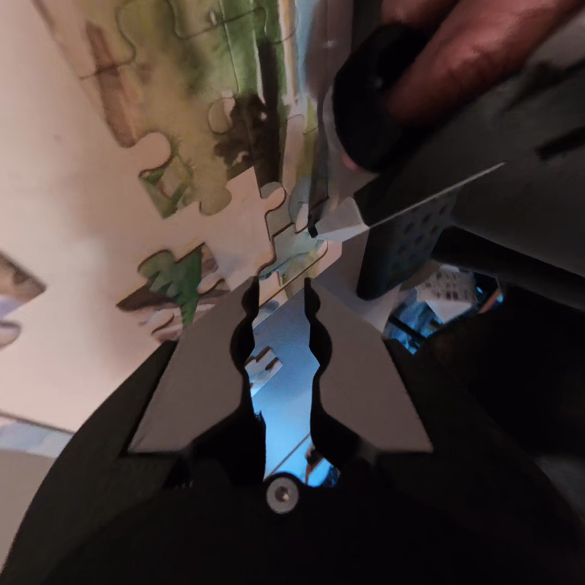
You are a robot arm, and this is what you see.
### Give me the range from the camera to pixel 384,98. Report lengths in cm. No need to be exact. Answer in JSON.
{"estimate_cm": 9}

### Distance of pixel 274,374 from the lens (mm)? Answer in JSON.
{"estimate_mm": 275}

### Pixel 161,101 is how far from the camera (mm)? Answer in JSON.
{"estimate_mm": 94}

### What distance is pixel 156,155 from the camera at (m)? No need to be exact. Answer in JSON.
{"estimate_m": 0.10}

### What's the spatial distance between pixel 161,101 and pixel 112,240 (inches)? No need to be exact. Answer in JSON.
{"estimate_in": 2}

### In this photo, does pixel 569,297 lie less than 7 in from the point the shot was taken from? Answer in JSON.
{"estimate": false}

